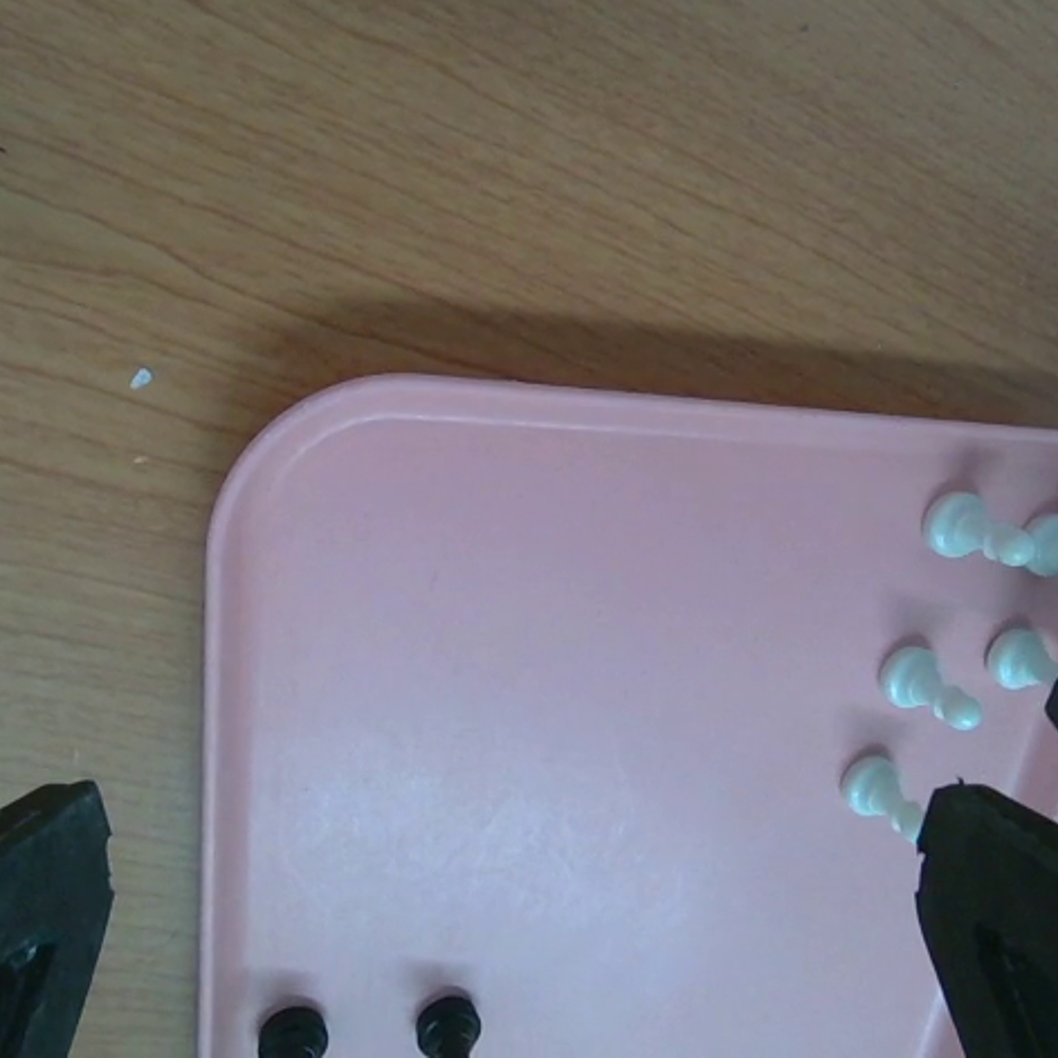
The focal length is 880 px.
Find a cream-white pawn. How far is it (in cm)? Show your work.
Location: (913, 681)
Edge pixels: (891, 656), (964, 729)
Size in the image = √((964 - 891)² + (729 - 656)²) = 103 px
Actual size ≈ 2.5 cm
Depth = focal length · actual size / size in the image = 880 · 2.5 / 103 = 21.4 cm
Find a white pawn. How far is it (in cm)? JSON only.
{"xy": [958, 524], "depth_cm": 20.4}
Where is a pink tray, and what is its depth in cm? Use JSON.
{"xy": [549, 643], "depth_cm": 19.0}
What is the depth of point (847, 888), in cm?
23.9
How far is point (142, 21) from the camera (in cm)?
13.9
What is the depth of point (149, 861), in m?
0.183
